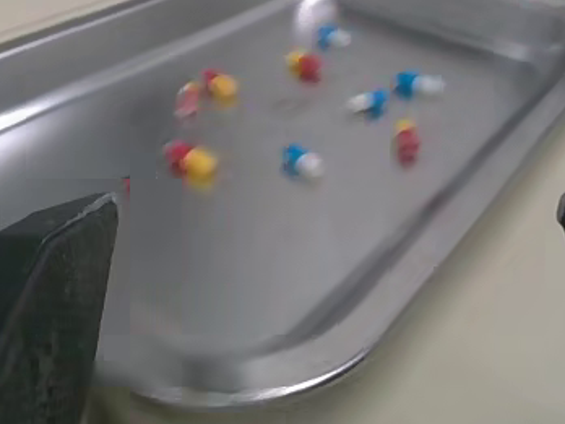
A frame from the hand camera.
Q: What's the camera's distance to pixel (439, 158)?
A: It's about 0.262 metres away.
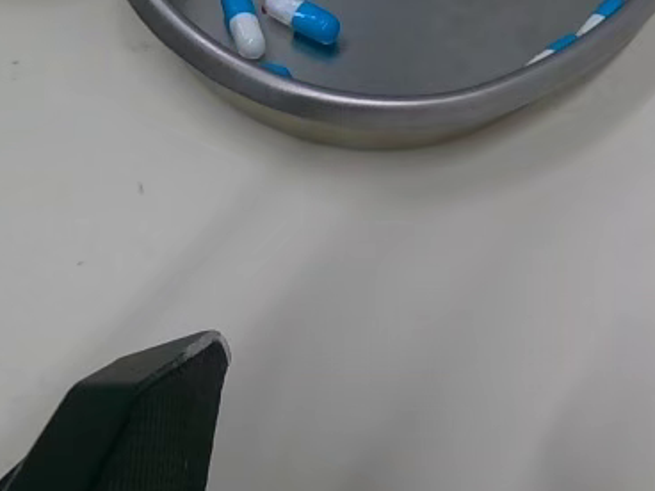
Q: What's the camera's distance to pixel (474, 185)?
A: It's about 0.161 metres away.
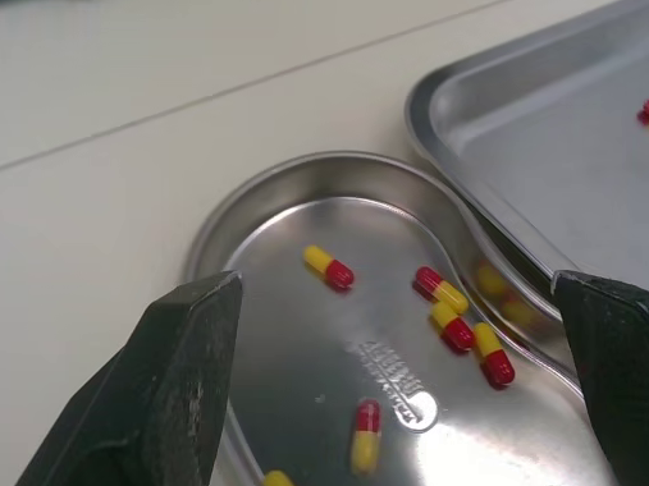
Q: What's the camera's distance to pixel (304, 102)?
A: It's about 0.273 metres away.
